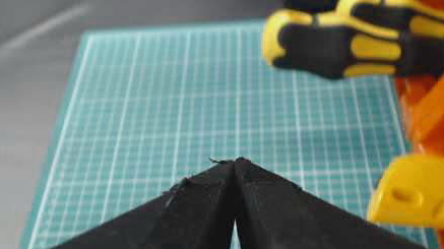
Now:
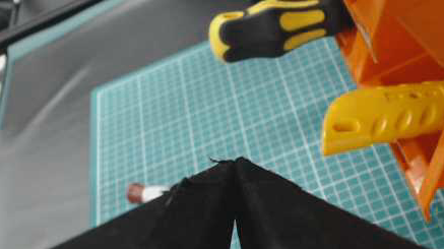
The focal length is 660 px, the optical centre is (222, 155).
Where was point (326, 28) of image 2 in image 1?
[396, 68]
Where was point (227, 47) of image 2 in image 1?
[282, 51]
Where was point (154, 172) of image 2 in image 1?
[128, 145]
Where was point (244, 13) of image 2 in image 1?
[312, 20]
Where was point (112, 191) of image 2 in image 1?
[75, 150]
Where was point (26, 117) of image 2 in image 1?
[4, 36]
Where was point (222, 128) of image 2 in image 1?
[215, 122]
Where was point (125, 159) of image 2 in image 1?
[100, 119]
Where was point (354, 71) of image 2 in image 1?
[414, 129]
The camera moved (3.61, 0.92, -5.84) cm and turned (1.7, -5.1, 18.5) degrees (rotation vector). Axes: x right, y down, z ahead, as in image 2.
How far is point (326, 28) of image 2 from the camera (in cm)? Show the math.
In image 1: (396, 68)
Lens distortion: small
Without the rotation = (396, 68) rotated by (-1.7, 5.1, -18.5) degrees = (424, 24)
Parallax in x = 424 - 326 = 98 px
Pixels from centre = 424 - 222 = 202 px
Depth = (focal length * move right - pixels from centre * move ahead) / parallax = (660 * 3.61 - 202 * (-5.84)) / 98 = (2382.6 - (-1179.68)) / 98 = 3562.28 / 98 = 36.3 cm
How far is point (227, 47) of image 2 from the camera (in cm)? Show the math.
In image 1: (282, 51)
Lens distortion: small
Without the rotation = (282, 51) rotated by (-1.7, 5.1, -18.5) degrees = (307, 47)
Parallax in x = 307 - 227 = 80 px
Pixels from centre = 307 - 222 = 85 px
Depth = (focal length * move right - pixels from centre * move ahead) / parallax = (660 * 3.61 - 85 * (-5.84)) / 80 = (2382.6 - (-496.4)) / 80 = 2879 / 80 = 36.0 cm
